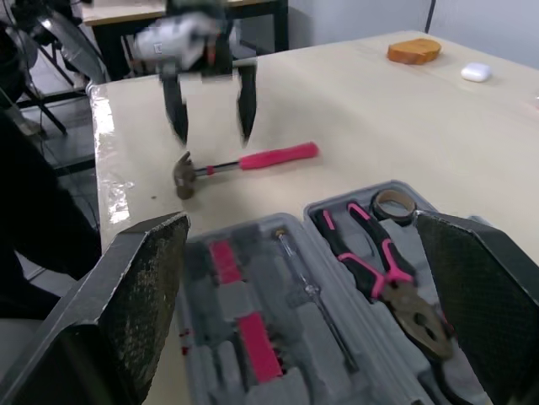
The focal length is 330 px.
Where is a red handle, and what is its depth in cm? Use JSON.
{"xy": [306, 151], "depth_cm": 40.4}
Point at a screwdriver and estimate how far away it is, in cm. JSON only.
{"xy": [300, 270], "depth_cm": 26.8}
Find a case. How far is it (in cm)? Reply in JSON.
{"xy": [280, 329], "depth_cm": 23.4}
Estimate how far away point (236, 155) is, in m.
0.421
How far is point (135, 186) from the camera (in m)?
0.389
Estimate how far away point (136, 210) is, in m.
0.356
